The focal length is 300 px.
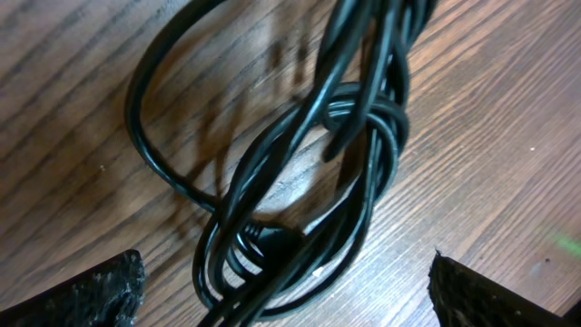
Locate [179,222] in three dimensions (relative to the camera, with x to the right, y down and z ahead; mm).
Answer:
(-46, 24, 121)

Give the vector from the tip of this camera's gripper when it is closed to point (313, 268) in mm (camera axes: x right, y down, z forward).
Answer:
(11, 13, 35)

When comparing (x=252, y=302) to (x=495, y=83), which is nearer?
(x=252, y=302)

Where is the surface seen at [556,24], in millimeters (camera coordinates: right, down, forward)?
(145, -76, 160)

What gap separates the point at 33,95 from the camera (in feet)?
0.299

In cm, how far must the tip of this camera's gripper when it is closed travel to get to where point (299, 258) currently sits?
3.4

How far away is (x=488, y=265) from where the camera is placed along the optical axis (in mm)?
215

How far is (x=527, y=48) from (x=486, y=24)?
1.44 inches

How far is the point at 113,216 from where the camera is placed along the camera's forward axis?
11.1cm

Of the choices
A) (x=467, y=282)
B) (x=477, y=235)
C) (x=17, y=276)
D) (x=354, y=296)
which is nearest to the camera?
(x=467, y=282)

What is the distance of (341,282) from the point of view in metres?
0.166

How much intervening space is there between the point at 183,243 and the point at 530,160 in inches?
8.51

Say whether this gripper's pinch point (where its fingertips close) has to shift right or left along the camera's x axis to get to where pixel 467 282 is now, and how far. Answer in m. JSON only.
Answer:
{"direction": "right", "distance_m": 0.047}

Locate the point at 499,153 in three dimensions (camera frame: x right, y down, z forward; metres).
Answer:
(0.127, -0.007, 0.178)

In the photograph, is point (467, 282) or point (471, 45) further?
point (471, 45)

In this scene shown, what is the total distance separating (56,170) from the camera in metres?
0.100

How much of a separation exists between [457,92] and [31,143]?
0.181m

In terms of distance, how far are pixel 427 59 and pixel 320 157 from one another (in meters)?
0.068

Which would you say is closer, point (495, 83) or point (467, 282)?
point (467, 282)

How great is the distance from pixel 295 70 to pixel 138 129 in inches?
2.45

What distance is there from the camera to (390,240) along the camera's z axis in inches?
6.65

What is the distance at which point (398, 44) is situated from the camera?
0.106 meters

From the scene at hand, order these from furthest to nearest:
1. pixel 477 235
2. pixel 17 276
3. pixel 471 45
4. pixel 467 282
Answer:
1. pixel 477 235
2. pixel 471 45
3. pixel 17 276
4. pixel 467 282

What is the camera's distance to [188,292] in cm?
13.3

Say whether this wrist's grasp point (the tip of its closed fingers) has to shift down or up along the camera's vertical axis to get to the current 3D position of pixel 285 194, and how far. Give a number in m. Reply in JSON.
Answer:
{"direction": "up", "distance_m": 0.020}

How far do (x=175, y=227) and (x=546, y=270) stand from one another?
301mm

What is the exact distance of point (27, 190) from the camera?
0.324 ft
